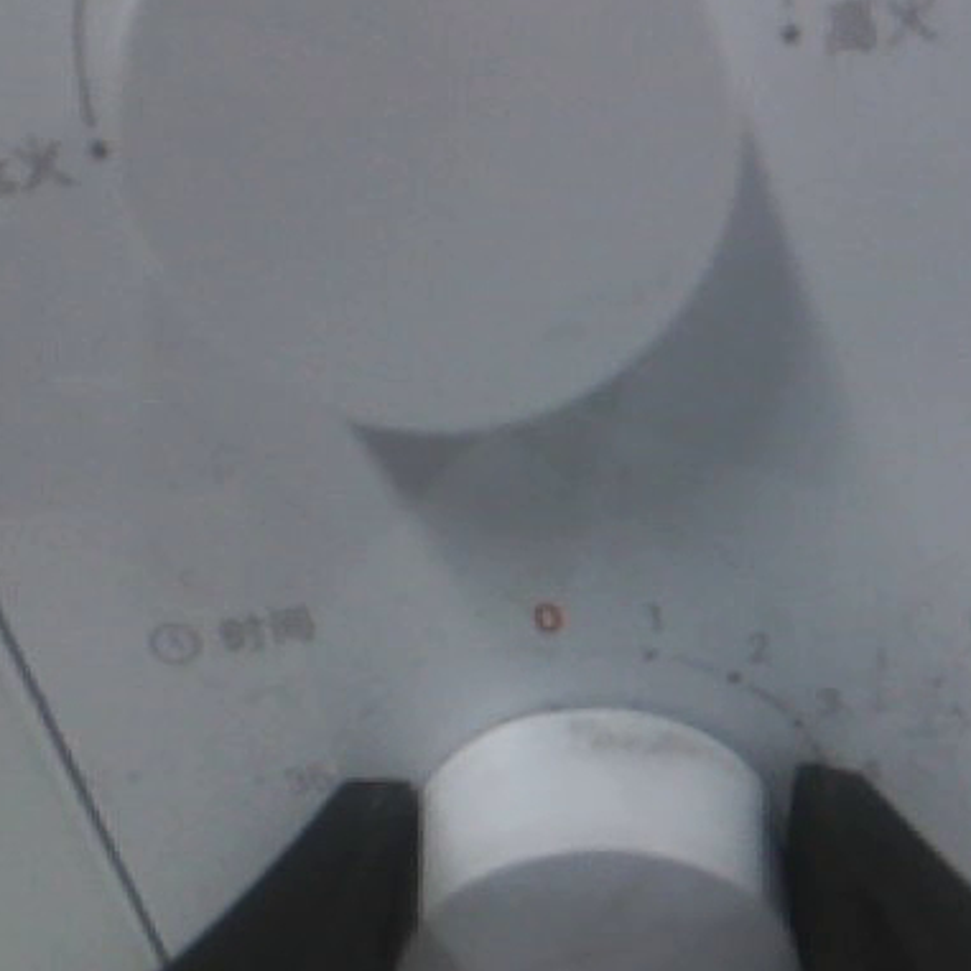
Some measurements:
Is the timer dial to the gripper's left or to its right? left
